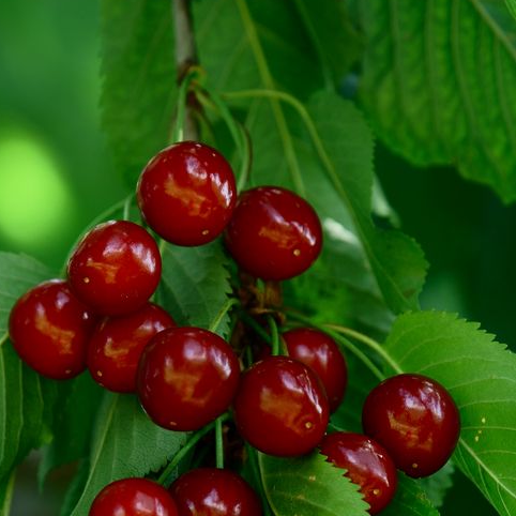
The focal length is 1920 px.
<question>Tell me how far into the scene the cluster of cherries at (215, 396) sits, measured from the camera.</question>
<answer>~43.2 centimeters</answer>
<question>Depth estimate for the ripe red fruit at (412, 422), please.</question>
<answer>~43.7 centimeters</answer>
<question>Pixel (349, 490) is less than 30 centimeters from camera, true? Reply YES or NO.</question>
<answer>NO</answer>
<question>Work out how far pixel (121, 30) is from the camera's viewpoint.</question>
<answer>~59.3 centimeters</answer>
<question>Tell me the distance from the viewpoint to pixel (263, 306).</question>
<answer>~47.2 centimeters</answer>
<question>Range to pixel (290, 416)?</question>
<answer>~42.2 centimeters</answer>
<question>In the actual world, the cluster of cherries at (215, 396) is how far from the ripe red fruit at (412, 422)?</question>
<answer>~4.5 centimeters</answer>
